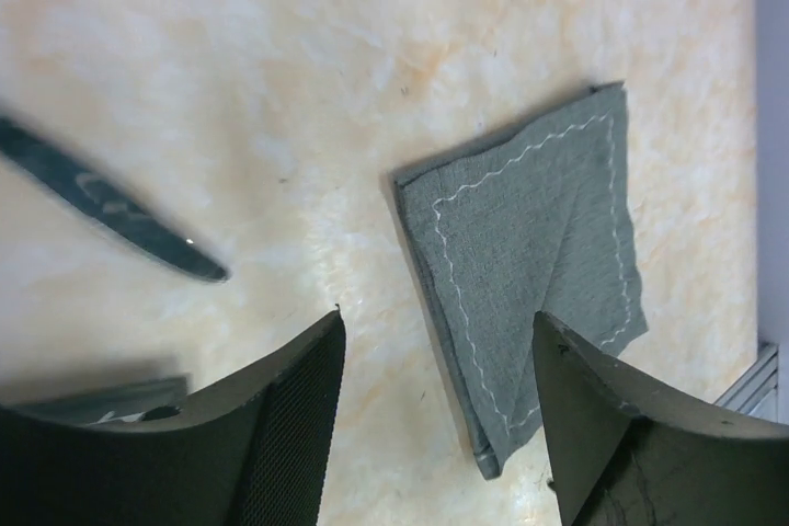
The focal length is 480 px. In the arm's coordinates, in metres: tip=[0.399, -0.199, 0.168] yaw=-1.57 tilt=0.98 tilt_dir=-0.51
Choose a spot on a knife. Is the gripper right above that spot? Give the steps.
Knife: at (78, 183)
Spot straight below the gripper: (282, 284)
Error right in the picture ≈ -0.092 m
Error up in the picture ≈ 0.050 m
Picture right, in the arm's axes = (cos(yaw), sin(yaw)) = (cos(-1.57), sin(-1.57)) = (0.001, -1.000)
Picture up, in the arm's axes = (-sin(yaw), cos(yaw)) = (1.000, 0.001)
Move = error right · picture right + error up · picture up = -0.092 · (0.001, -1.000) + 0.050 · (1.000, 0.001) = (0.050, 0.092) m
Goal = tip + move = (0.399, -0.199) + (0.050, 0.092) = (0.449, -0.107) m
Length of the move = √(0.050² + 0.092²) = 0.105 m
Lined up (within 0.02 m)? 0.105 ≥ 0.02, so no
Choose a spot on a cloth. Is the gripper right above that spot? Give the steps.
Cloth: at (514, 210)
Spot straight below the gripper: (282, 284)
Error right in the picture ≈ 0.178 m
Error up in the picture ≈ 0.049 m
Picture right, in the arm's axes = (cos(yaw), sin(yaw)) = (cos(-1.57), sin(-1.57)) = (0.001, -1.000)
Picture up, in the arm's axes = (-sin(yaw), cos(yaw)) = (1.000, 0.001)
Move = error right · picture right + error up · picture up = 0.178 · (0.001, -1.000) + 0.049 · (1.000, 0.001) = (0.049, -0.178) m
Goal = tip + move = (0.399, -0.199) + (0.049, -0.178) = (0.448, -0.377) m
Length of the move = √(0.049² + (-0.178)²) = 0.185 m
Lined up (within 0.02 m)? 0.185 ≥ 0.02, so no
